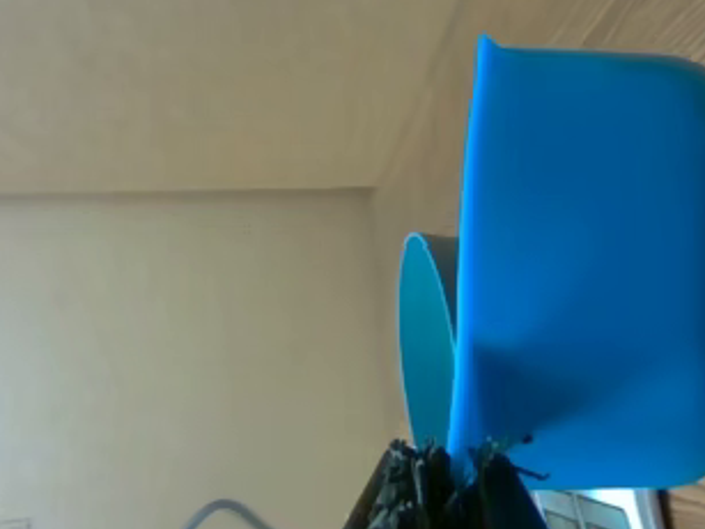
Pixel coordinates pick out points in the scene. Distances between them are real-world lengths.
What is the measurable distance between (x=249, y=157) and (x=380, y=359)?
39.1cm

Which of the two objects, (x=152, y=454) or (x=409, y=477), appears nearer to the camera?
(x=409, y=477)

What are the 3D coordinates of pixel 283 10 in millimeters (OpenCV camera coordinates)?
(-61, -229, 675)

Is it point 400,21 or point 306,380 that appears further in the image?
point 306,380

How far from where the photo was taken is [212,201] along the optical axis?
1.197 meters

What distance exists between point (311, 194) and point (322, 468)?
0.428 meters

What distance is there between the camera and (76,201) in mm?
1172

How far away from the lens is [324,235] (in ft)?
4.030

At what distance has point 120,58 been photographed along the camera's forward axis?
0.758 metres

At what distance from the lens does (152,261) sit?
3.860 ft

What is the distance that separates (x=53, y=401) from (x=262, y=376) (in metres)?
0.290

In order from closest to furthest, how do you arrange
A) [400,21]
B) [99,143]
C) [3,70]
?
[400,21]
[3,70]
[99,143]

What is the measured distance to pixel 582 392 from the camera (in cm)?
10.3

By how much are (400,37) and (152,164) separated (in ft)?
1.554

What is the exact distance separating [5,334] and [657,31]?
41.19 inches

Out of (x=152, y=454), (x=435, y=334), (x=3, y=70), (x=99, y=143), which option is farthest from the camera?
(x=152, y=454)

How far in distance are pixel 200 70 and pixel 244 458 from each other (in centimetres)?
62.4

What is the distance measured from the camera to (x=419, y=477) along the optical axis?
0.083 m

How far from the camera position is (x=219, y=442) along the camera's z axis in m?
1.171

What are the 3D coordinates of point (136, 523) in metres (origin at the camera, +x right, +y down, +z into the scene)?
(-0.302, 0.368, 1.149)

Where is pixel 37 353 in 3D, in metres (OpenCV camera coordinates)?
(-0.441, 0.123, 1.150)

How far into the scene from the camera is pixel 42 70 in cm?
77.4
